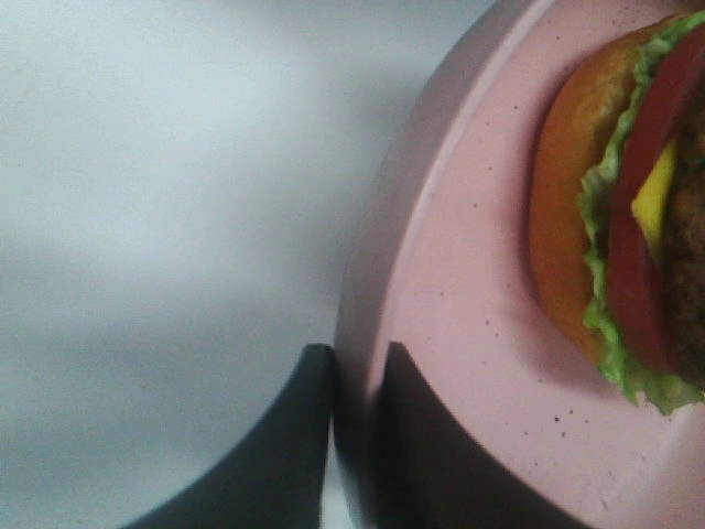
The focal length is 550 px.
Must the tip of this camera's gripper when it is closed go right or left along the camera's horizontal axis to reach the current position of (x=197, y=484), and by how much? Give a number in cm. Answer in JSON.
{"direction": "left", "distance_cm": 1.9}

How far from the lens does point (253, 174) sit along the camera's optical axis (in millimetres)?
214

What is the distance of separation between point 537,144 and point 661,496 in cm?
12.6

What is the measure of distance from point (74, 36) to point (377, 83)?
4.52 inches

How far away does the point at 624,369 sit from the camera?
0.459ft

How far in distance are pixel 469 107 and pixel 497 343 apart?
7.8cm

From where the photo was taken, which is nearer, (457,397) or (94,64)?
(457,397)

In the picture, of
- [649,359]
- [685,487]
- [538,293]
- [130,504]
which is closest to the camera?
[649,359]

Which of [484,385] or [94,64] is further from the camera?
[94,64]

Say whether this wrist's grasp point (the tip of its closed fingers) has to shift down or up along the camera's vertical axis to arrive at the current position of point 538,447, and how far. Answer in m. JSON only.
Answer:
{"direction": "down", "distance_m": 0.028}

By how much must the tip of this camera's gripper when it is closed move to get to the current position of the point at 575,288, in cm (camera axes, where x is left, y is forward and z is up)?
(-5.7, 2.2, 2.0)

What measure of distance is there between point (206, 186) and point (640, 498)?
0.600ft

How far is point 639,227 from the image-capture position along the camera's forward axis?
0.403 ft

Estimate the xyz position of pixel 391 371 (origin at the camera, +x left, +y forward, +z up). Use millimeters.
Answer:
(-7, 103, -24)

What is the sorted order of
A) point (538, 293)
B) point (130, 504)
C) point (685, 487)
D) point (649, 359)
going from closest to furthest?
point (649, 359)
point (538, 293)
point (685, 487)
point (130, 504)

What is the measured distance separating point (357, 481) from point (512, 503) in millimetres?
37

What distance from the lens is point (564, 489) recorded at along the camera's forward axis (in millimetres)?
169

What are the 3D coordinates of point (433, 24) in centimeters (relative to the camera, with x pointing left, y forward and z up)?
(-3.6, 24.6, 9.8)

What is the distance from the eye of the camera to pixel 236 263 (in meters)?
0.220

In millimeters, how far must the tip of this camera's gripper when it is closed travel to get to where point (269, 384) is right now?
131

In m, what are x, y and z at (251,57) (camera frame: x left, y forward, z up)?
(0.037, 0.205, 0.069)

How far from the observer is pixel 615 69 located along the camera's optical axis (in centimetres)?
13.7

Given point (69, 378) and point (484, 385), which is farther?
point (69, 378)

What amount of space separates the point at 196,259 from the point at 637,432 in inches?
6.48

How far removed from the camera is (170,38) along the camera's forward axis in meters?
0.190

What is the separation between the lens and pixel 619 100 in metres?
0.135

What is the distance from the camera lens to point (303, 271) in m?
0.237
